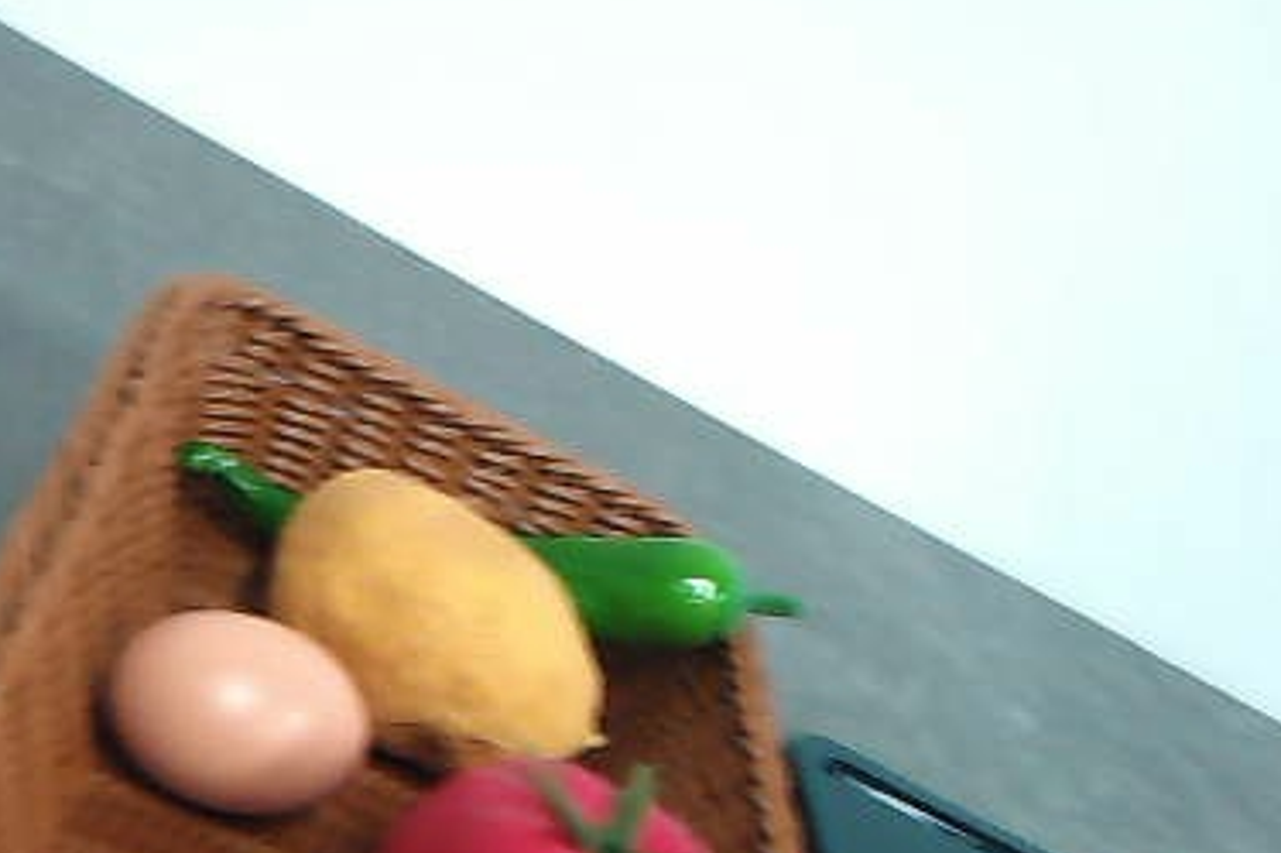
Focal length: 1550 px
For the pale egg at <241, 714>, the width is 6.0 cm.
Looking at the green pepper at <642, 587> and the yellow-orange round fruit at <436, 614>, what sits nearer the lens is the yellow-orange round fruit.
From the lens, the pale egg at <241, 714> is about 33.1 cm away.
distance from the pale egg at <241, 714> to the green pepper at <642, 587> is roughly 14.4 cm
